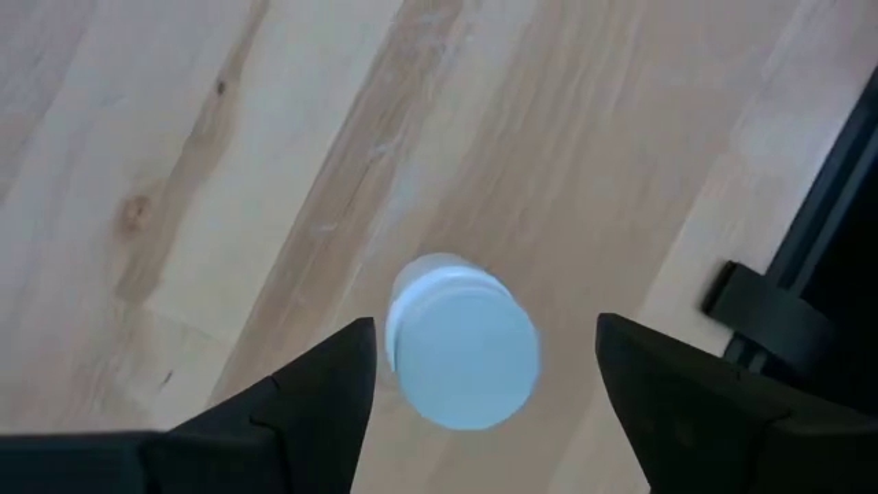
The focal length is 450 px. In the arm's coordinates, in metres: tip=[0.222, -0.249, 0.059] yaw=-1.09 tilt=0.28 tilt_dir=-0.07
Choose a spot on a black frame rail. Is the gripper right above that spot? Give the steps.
Black frame rail: at (810, 275)
Spot straight below the gripper: (483, 328)
Error right in the picture: about 0.169 m
Error up in the picture: about -0.002 m
Picture right, in the arm's axes = (cos(yaw), sin(yaw)) = (cos(-1.09), sin(-1.09)) = (0.462, -0.887)
Picture up, in the arm's axes = (-sin(yaw), cos(yaw)) = (0.887, 0.462)
Move = error right * picture right + error up * picture up = 0.169 * (0.462, -0.887) + (-0.002) * (0.887, 0.462) = (0.076, -0.151) m
New position = tip + move = (0.222, -0.249) + (0.076, -0.151) = (0.298, -0.400) m
Length of the move = sqrt(0.076^2 + (-0.151)^2) = 0.169 m
Lined up (within 0.02 m)? 0.169 >= 0.02, so no
